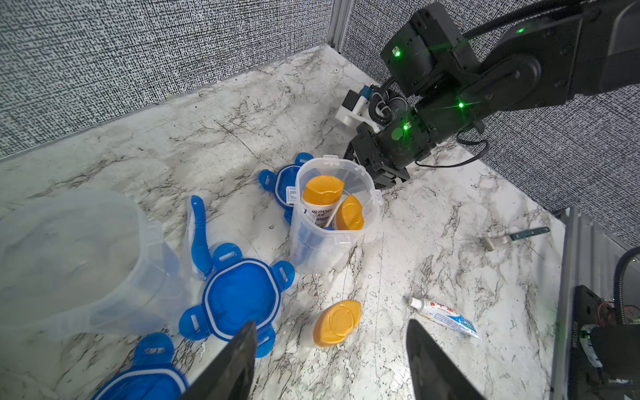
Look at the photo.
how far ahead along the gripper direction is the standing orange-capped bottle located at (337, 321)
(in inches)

Close to 1.9 in.

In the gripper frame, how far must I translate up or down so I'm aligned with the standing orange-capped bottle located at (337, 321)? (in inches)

Move the gripper 2.4 in down.

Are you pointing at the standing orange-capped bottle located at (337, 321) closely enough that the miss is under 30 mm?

No

